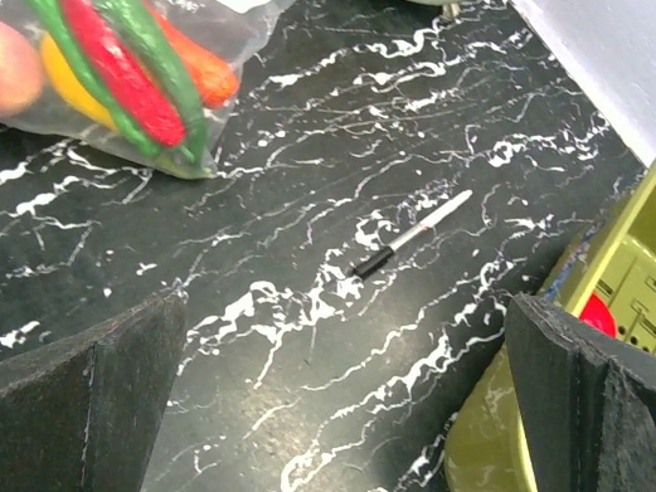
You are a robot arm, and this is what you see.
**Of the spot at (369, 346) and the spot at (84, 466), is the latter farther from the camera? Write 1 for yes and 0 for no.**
0

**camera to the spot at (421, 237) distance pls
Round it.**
0.53 m

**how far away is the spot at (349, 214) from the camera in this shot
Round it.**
0.52 m

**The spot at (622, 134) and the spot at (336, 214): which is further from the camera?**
the spot at (622, 134)

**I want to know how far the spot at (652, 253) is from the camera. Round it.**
0.56 m

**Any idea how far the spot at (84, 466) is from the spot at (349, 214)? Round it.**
0.44 m

